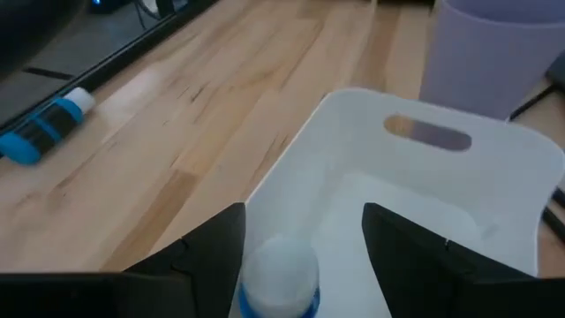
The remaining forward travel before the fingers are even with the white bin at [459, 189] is 99 mm.
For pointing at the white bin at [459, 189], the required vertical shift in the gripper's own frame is down.
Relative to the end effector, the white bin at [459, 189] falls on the right.
